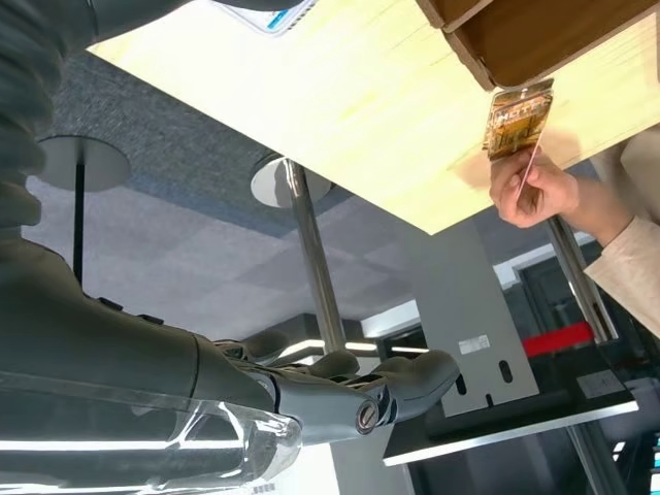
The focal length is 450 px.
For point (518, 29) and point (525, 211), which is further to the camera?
point (525, 211)

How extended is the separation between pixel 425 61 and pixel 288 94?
4.15 inches

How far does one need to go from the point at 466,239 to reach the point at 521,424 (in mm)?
441

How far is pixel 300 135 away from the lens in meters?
0.38

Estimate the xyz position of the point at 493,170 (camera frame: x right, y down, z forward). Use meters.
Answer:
(0.181, -0.085, 0.490)

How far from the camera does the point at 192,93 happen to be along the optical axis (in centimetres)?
31.7

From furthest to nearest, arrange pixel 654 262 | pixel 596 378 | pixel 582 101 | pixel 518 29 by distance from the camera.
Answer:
1. pixel 596 378
2. pixel 654 262
3. pixel 582 101
4. pixel 518 29

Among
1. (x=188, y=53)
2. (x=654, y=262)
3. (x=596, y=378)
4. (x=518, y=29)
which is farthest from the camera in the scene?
(x=596, y=378)

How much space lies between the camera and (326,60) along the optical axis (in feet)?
1.02

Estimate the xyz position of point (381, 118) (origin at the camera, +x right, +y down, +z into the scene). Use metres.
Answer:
(0.044, -0.111, 0.381)

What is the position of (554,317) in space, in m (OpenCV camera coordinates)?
(1.795, 0.557, 3.498)

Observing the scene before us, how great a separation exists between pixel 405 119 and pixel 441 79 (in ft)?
0.15

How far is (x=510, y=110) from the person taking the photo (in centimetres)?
41.0

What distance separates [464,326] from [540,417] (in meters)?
0.24

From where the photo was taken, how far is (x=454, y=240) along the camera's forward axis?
1118 mm

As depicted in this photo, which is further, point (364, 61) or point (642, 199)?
point (642, 199)

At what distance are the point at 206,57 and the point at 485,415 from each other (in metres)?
0.89

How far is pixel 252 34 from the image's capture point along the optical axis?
278 millimetres

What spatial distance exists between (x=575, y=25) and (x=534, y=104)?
0.909 feet

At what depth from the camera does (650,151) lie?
2.336 ft

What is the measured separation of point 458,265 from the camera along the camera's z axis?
3.571ft

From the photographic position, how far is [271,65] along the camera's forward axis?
0.30 m

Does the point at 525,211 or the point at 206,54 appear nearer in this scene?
the point at 206,54
